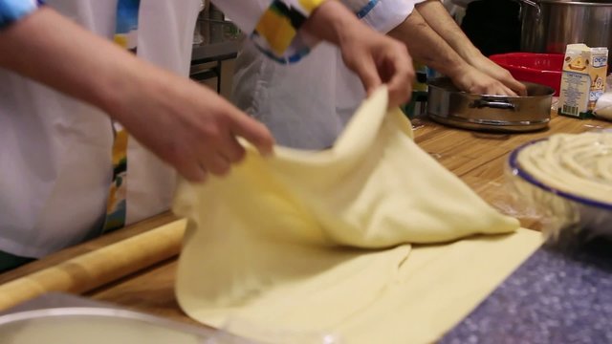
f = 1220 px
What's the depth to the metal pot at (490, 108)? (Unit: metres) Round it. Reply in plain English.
Close to 2.4 meters.
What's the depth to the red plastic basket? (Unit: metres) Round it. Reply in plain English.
Close to 2.9 meters.
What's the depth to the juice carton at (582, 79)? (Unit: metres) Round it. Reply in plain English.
Close to 2.6 meters.
